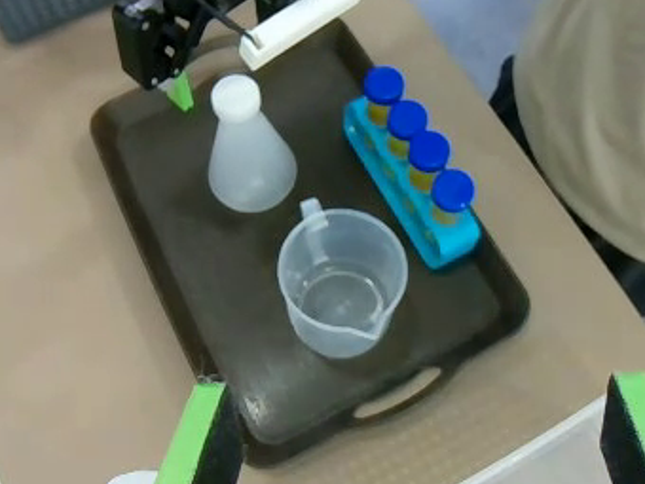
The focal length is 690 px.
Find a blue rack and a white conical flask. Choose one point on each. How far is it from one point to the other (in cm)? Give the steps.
Blue rack: at (441, 243), depth ≈ 58.3 cm
White conical flask: at (251, 167), depth ≈ 58.4 cm
Difference in the image plane ≈ 17.5 cm
Depth difference = 58.4 - 58.3 = 0.1 cm
Straight-line distance = sqrt(difference in the image plane^2 + depth difference^2) = sqrt(17.5^2 + 0.1^2) = 17.5 cm
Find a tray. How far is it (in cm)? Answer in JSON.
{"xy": [209, 253], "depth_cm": 61.3}
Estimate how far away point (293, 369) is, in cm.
57.6
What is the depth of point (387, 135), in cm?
61.1
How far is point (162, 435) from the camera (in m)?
0.54
